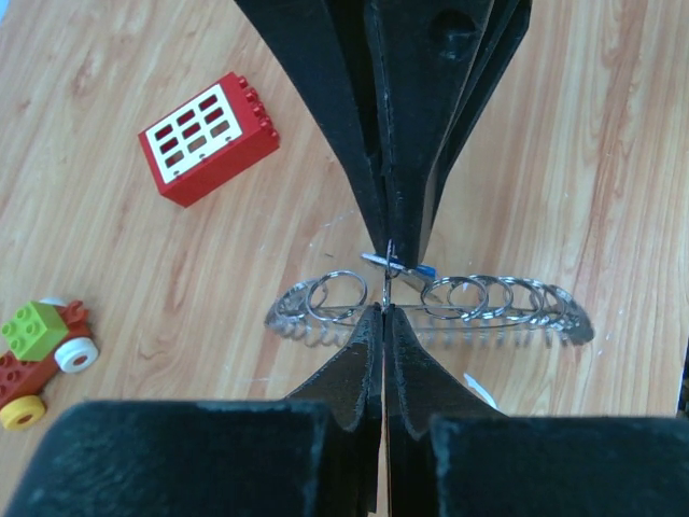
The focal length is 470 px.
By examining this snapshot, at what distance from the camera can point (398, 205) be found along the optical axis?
115mm

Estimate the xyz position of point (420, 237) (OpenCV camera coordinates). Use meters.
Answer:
(0.021, -0.006, 0.127)

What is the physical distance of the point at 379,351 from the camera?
0.107m

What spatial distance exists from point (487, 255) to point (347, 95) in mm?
239

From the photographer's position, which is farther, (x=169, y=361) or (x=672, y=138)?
(x=169, y=361)

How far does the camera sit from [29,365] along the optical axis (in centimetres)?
38.0

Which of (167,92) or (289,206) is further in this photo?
(167,92)

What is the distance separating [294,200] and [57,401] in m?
0.256

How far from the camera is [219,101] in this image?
37.7cm

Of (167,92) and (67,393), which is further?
(167,92)

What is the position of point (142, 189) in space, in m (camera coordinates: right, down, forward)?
(-0.175, -0.061, 0.426)

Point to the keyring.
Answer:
(431, 307)

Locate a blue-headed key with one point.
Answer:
(422, 270)

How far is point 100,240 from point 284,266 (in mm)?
182

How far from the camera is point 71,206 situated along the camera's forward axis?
45.0 centimetres

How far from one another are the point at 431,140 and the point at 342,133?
0.020 metres

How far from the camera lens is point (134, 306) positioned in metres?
0.398

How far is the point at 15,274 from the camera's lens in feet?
1.482

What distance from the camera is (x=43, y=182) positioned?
469mm
